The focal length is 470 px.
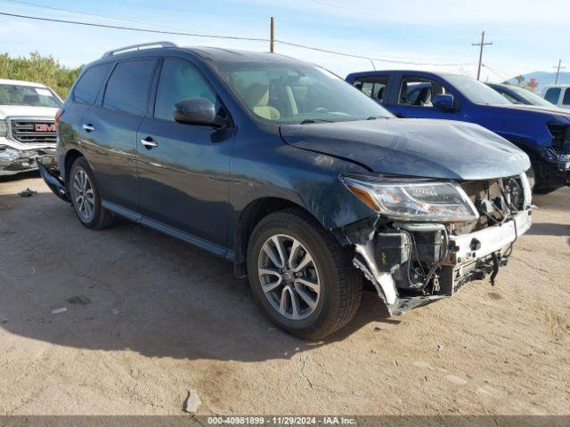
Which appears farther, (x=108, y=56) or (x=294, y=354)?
(x=108, y=56)

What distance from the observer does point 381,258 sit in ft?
8.63

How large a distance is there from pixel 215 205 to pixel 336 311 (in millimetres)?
1237

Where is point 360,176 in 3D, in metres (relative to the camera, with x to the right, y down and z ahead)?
(0.42, -0.21, 2.66)

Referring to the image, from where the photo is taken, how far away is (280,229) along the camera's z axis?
3.05m

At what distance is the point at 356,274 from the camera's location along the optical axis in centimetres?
286

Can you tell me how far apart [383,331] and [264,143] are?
1536mm

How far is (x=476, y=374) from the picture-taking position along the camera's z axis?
9.20ft

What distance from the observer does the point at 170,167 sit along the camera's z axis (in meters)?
3.84

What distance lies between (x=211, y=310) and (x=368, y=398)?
145 centimetres

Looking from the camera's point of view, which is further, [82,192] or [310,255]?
[82,192]

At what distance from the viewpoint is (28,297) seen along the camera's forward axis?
3.76m

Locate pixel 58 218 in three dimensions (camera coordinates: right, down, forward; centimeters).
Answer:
(-287, 6, 601)

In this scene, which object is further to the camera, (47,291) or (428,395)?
(47,291)

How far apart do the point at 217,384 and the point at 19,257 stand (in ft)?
9.79

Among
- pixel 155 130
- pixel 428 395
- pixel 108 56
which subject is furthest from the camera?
pixel 108 56

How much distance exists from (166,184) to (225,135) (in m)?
0.82

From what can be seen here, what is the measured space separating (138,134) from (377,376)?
2.84 meters

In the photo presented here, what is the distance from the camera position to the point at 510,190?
3.31 m

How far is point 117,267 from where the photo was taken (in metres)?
4.40

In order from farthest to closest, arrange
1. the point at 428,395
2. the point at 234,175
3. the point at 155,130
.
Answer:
the point at 155,130
the point at 234,175
the point at 428,395

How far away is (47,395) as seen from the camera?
259 centimetres

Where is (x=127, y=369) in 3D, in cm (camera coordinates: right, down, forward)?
(-94, 93, 284)
